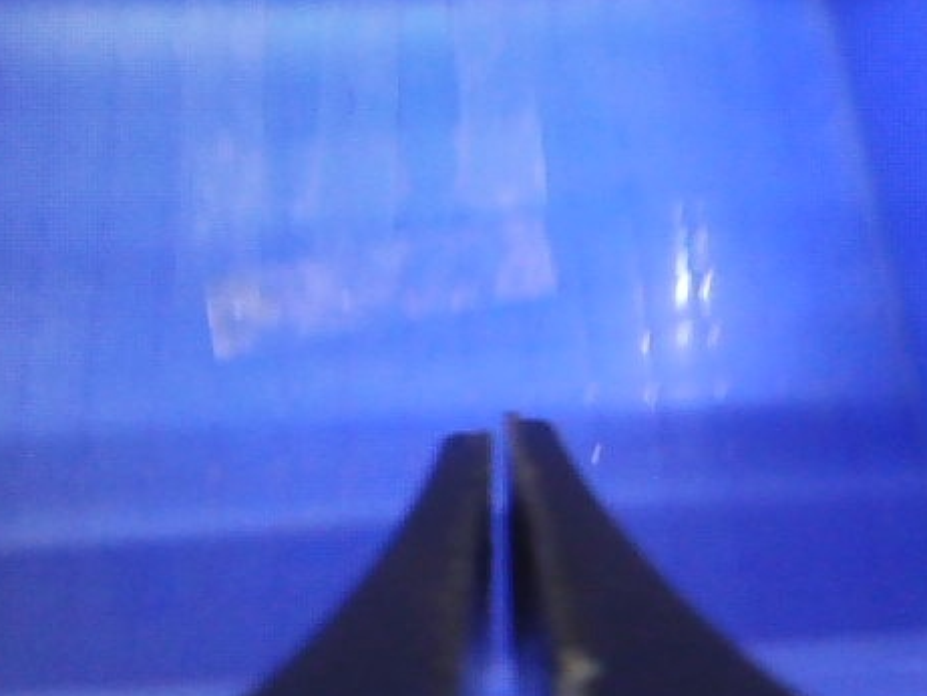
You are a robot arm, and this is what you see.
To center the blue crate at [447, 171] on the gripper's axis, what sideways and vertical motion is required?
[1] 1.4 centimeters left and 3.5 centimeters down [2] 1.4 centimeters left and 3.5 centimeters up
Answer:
[1]
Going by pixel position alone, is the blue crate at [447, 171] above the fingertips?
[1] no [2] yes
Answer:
[2]
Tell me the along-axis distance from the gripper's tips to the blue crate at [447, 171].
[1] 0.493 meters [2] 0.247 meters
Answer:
[2]
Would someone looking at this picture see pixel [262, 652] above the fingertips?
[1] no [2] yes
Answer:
[1]
